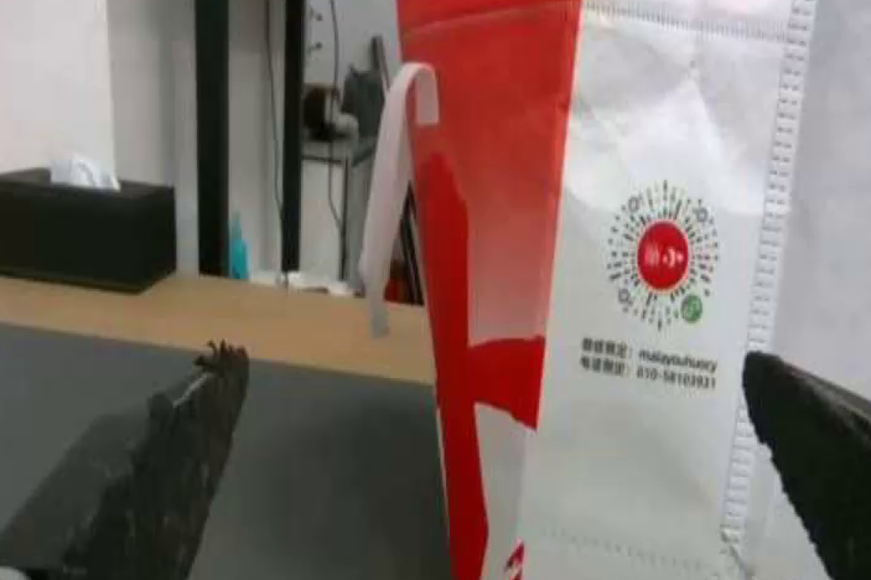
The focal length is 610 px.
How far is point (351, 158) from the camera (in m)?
2.145
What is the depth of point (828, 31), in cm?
22.3
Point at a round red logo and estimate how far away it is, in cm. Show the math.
Position in the image: (663, 253)
Endpoints: (637, 255), (690, 255)
Apparent size = 690 - 637 = 53 px
Physical size ≈ 2.2 cm
Depth = focal length × physical size / apparent size = 610 × 2.2 / 53 = 25.3 cm
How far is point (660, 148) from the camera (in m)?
0.240
